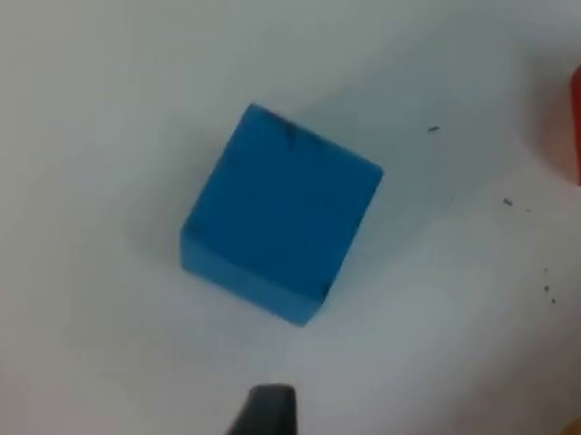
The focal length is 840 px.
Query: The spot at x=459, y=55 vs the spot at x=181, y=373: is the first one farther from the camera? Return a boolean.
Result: true
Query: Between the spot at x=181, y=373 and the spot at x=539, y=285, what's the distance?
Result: 13.6 centimetres
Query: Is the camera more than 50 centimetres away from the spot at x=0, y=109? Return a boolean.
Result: false
